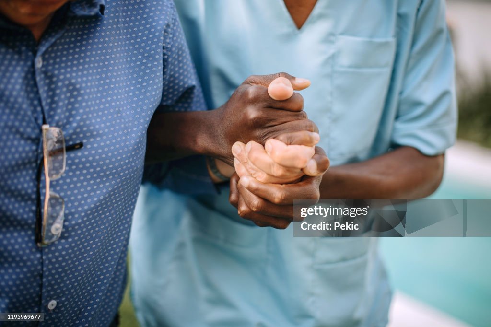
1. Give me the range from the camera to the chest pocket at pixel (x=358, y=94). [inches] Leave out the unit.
39.3
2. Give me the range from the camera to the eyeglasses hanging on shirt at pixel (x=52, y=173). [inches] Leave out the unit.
31.3
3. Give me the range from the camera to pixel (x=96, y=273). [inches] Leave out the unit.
34.1
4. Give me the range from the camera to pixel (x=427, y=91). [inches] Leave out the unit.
40.4
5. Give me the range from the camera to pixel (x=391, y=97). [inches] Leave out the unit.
40.8
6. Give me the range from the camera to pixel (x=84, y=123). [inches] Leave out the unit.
31.8
